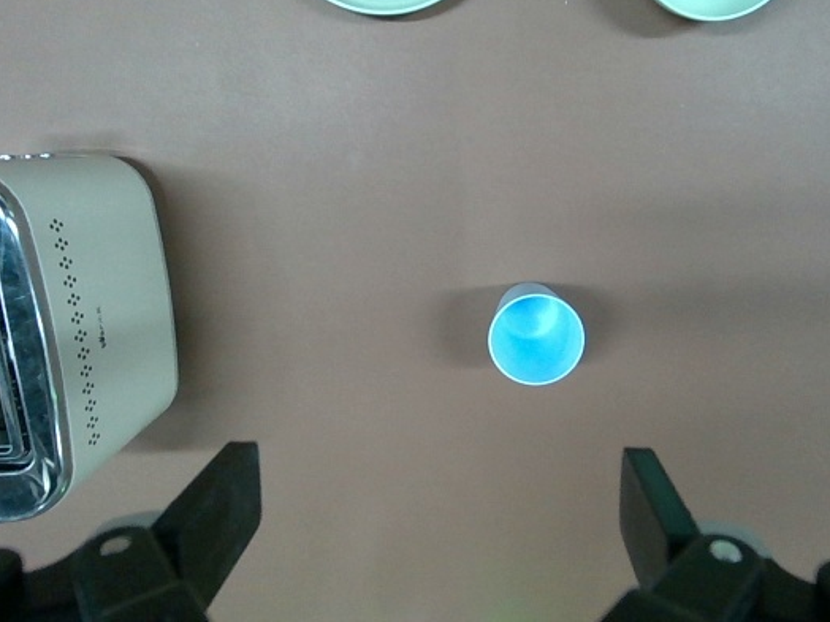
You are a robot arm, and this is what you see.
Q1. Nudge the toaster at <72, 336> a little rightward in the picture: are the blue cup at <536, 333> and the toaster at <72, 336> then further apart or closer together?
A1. Closer together.

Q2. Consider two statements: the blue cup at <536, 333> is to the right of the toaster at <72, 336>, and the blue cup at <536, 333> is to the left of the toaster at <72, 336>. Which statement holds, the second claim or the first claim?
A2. The first claim.

